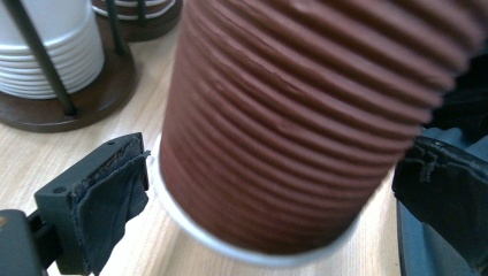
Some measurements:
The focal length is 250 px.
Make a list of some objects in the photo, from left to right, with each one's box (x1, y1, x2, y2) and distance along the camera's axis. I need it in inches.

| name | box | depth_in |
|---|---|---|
| white cup stack | [0, 0, 105, 99] | 5.6 |
| brown wooden cup holder | [0, 1, 182, 132] | 7.5 |
| blue fabric | [421, 128, 488, 161] | 11.0 |

